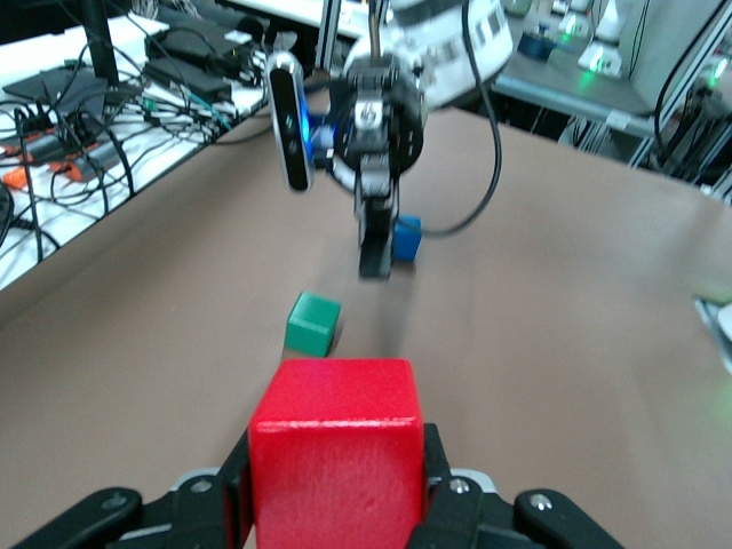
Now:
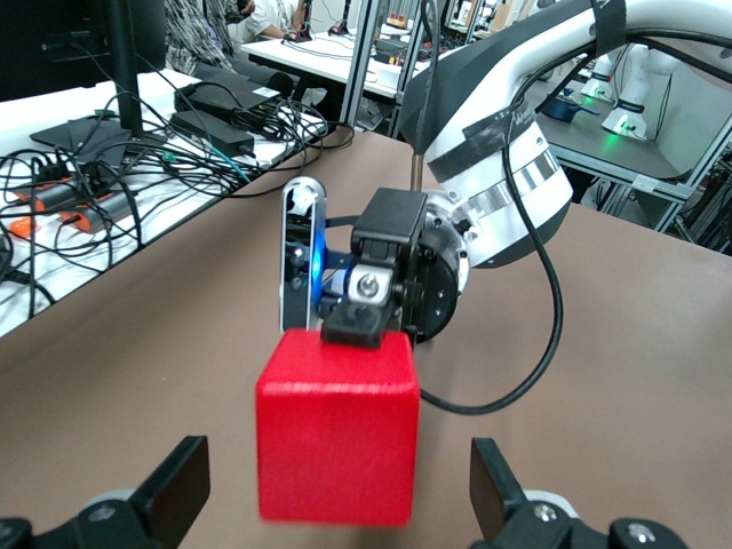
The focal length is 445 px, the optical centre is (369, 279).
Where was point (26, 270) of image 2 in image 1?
[29, 217]
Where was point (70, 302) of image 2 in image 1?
[75, 245]
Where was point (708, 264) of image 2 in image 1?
[671, 195]
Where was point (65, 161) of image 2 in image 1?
[47, 112]
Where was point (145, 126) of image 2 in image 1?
[120, 75]
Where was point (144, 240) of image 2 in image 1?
[136, 188]
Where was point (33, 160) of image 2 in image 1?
[16, 112]
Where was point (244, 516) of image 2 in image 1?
hidden
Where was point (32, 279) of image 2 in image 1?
[36, 225]
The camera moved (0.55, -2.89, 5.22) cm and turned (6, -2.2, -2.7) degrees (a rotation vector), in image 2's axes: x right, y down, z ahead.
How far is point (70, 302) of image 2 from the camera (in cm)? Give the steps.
Same point in image 1: (75, 245)
Lens distortion: small
Without the rotation = (75, 245) rotated by (-6, 2.2, 2.7) degrees = (101, 279)
Disparity in x = 101 - 70 = 31 px
Pixels from centre = 101 - 369 = -268 px
Depth = (focal length * move right - pixels from centre * move ahead) / disparity = (445 * 0.55 - (-268) * 5.22) / 31 = (244.75 - (-1398.96)) / 31 = 1643.71 / 31 = 53.0 cm
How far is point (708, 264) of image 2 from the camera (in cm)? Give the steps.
Same point in image 1: (671, 195)
Lens distortion: small
Without the rotation = (671, 195) rotated by (-6, 2.2, 2.7) degrees = (695, 256)
Disparity in x = 695 - 708 = -13 px
Pixels from centre = 695 - 369 = 326 px
Depth = (focal length * move right - pixels from centre * move ahead) / disparity = (445 * 0.55 - 326 * 5.22) / (-13) = (244.75 - 1701.72) / (-13) = -1456.97 / (-13) = 112.1 cm
